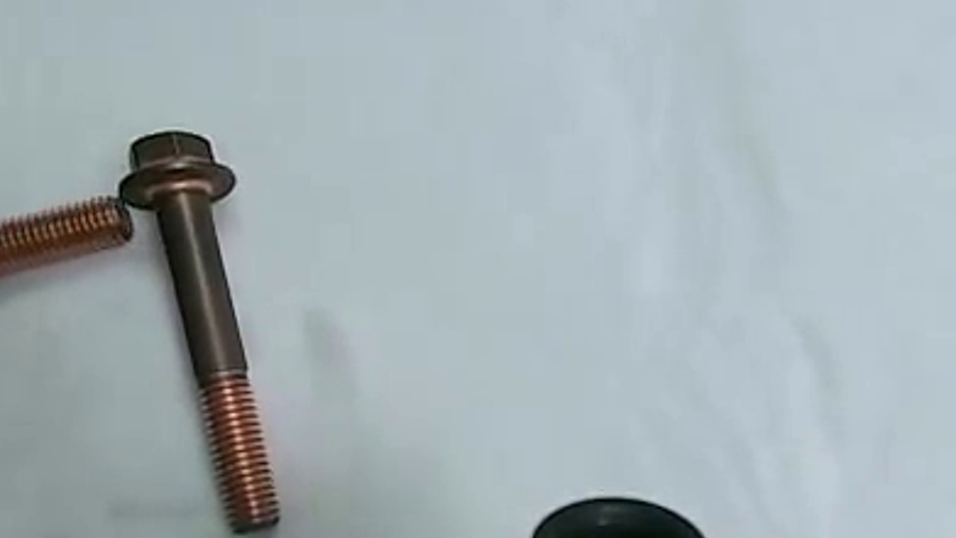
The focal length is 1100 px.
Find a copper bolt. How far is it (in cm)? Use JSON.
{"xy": [174, 179], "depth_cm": 19.5}
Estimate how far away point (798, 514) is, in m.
0.196
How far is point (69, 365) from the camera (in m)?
0.205
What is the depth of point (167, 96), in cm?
21.0
